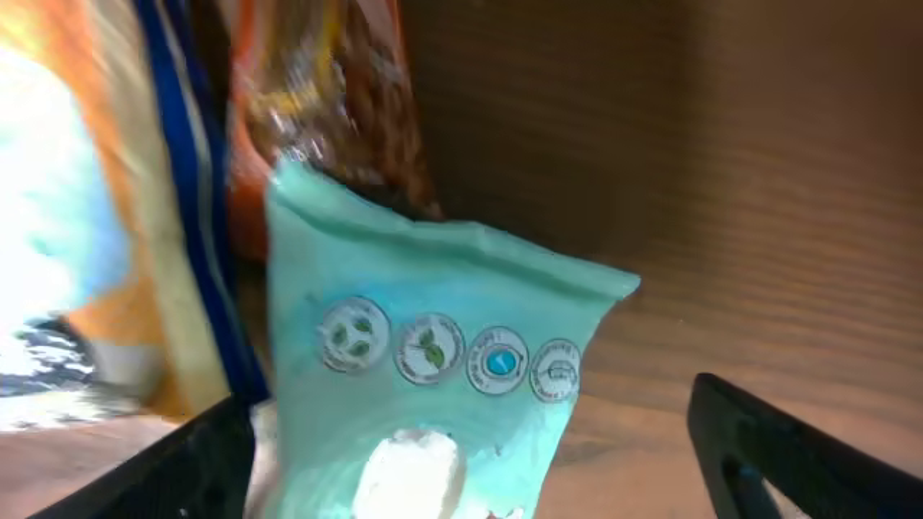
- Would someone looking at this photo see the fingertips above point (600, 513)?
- yes
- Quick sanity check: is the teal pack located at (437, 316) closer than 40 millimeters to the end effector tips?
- yes
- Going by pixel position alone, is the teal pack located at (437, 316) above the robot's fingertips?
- yes
